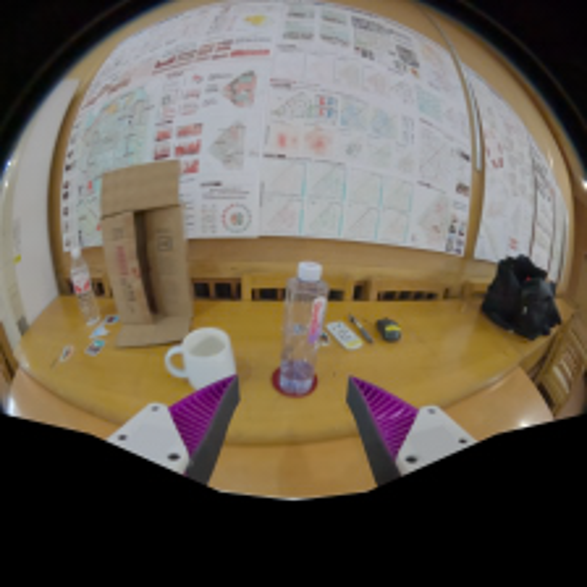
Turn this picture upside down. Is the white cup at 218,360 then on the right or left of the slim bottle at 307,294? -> right
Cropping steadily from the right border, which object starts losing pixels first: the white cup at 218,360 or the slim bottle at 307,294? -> the slim bottle
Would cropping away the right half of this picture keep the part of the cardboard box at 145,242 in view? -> yes
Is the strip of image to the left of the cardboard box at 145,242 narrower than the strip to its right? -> yes
